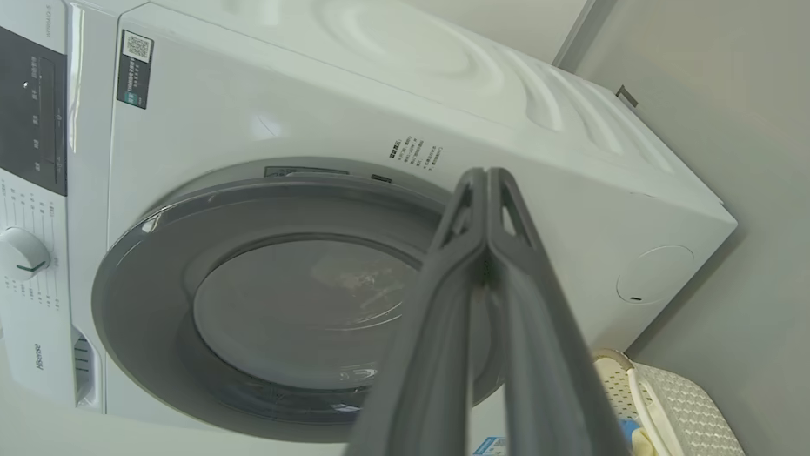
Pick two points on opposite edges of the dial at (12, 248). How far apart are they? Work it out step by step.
True size ≈ 5.3 cm
Edge pixels: (1, 232), (32, 276)
Size in pixels = √((32 - 1)² + (276 - 232)²) = 54 px
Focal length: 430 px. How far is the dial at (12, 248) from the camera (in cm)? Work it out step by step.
Distance from the camera = focal length · true size / size in pixels = 430 · 5.3 / 54 = 42.2 cm
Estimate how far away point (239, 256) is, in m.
0.475
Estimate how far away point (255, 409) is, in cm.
60.9
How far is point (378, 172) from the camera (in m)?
0.431
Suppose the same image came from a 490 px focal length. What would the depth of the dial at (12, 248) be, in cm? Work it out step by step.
Distance from the camera = focal length · true size / size in pixels = 490 · 5.3 / 54 = 48.1 cm
